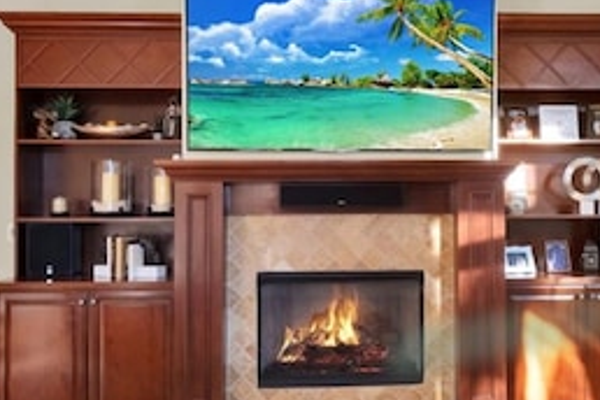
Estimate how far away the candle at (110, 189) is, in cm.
471.1
